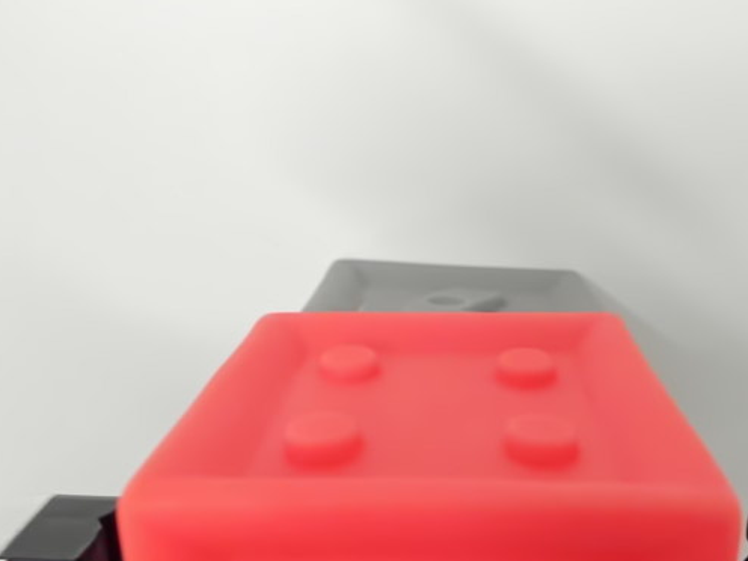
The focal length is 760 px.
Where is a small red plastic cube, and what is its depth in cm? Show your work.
Location: (392, 495)
Endpoints: (124, 496), (733, 496)
Size in the image = 733 - 124 = 609 px
Real size ≈ 5.4 cm
Depth = focal length * real size / size in the image = 760 * 5.4 / 609 = 6.7 cm
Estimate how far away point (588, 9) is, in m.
0.152
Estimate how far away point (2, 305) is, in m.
0.169
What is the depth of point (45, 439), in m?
0.178
